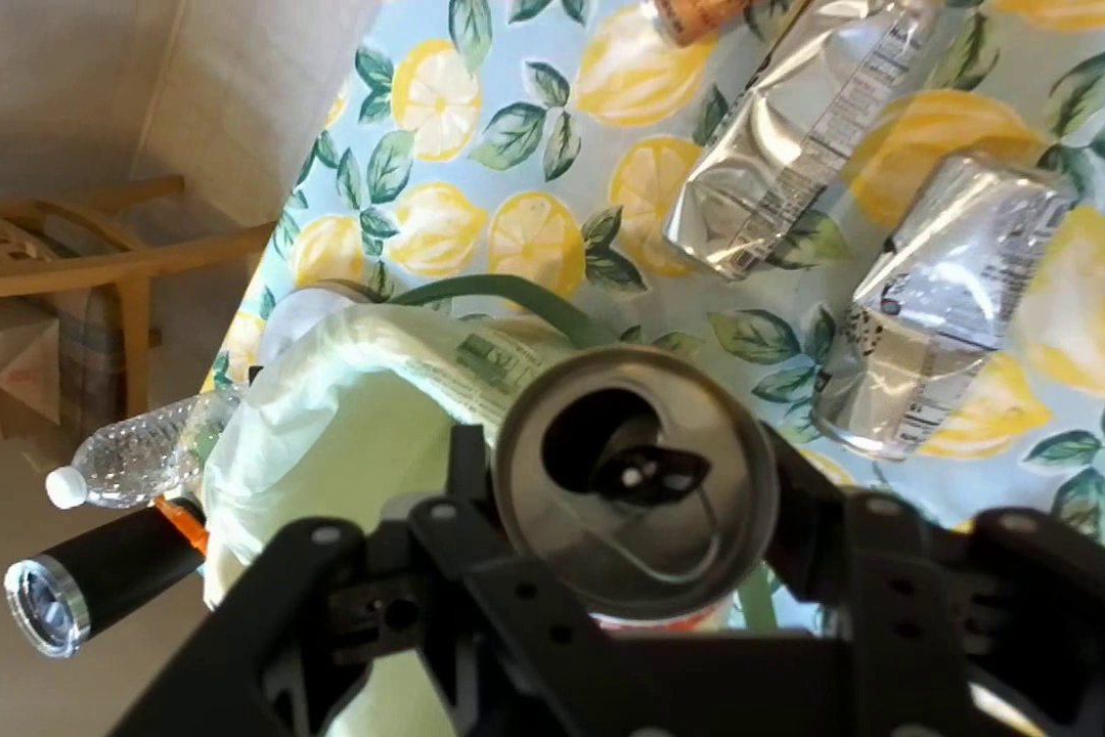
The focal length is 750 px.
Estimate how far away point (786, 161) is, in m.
0.36
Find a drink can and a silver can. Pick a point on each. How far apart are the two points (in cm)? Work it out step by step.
Drink can: at (624, 421), depth ~ 14.7 cm
Silver can: at (825, 85), depth ~ 35.1 cm
Difference across the image ~ 19.7 cm
Depth difference = 35.1 - 14.7 = 20.4 cm
Total distance = sqrt(difference across the image**2 + depth difference**2) = sqrt(19.7**2 + 20.4**2) = 28.4 cm
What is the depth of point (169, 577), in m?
0.70
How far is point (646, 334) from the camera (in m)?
0.48
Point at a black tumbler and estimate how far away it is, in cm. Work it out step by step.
Location: (88, 581)
Opposite edges: (73, 537), (126, 614)
Size in the image = sqrt((126 - 73)**2 + (614 - 537)**2) = 93 px
True size ~ 8.2 cm
Distance = focal length * true size / size in the image = 750 * 8.2 / 93 = 66.1 cm
